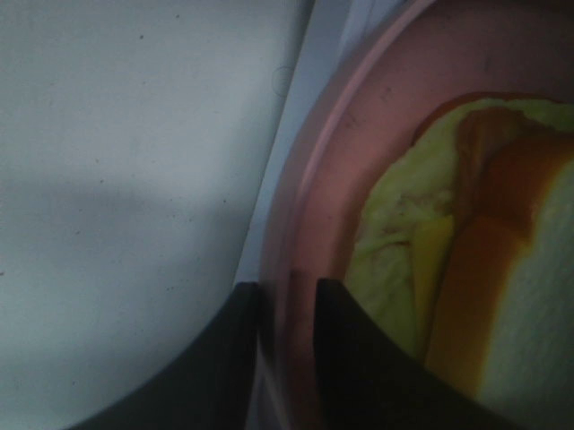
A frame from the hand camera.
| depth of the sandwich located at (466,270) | 152mm |
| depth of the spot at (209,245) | 202mm |
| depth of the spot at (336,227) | 149mm |
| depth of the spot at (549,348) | 157mm |
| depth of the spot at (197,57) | 184mm |
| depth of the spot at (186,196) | 193mm |
